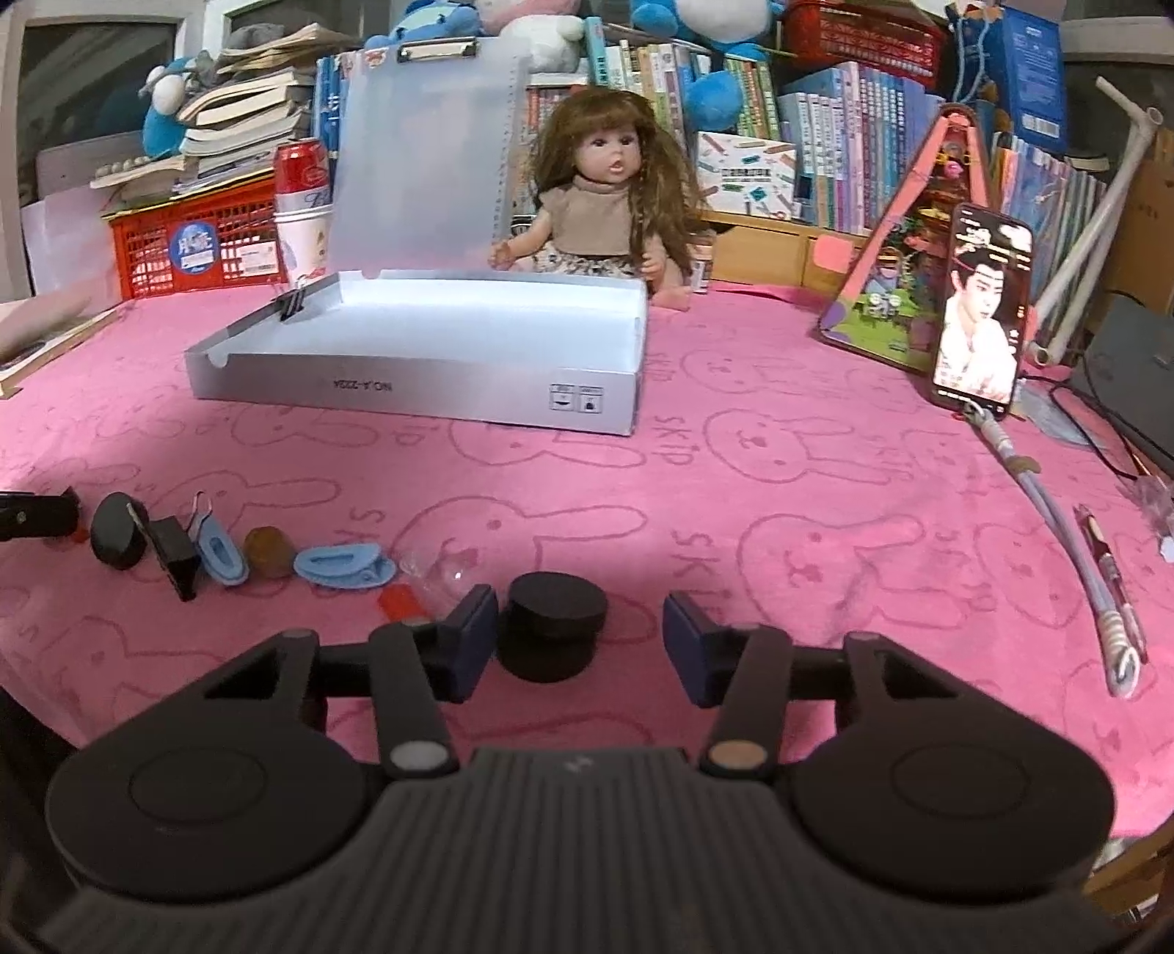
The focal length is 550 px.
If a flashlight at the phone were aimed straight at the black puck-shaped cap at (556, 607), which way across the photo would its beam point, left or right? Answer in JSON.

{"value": "left"}

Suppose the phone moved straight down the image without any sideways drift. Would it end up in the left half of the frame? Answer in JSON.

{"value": "no"}

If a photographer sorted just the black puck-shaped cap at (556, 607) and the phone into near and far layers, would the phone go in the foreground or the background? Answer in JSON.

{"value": "the background"}

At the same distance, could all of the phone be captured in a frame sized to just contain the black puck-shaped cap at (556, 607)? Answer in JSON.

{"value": "no"}

